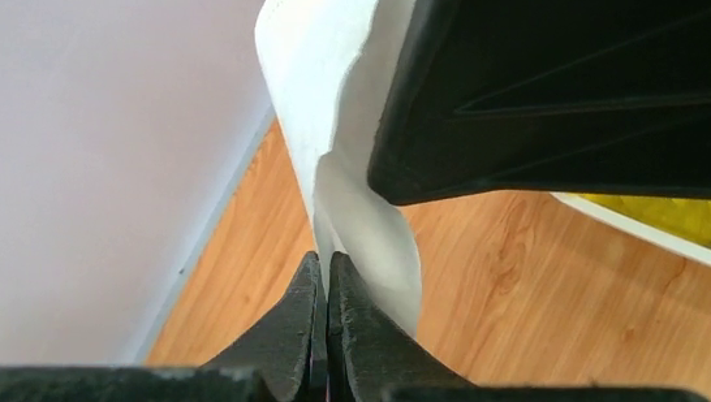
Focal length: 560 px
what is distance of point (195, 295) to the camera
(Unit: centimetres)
About 65 cm

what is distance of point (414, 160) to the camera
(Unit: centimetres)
About 11 cm

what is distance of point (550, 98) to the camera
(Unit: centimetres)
About 9 cm

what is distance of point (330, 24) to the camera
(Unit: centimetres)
About 12 cm

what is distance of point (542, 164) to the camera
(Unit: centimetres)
About 11 cm

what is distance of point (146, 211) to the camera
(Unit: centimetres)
About 63 cm

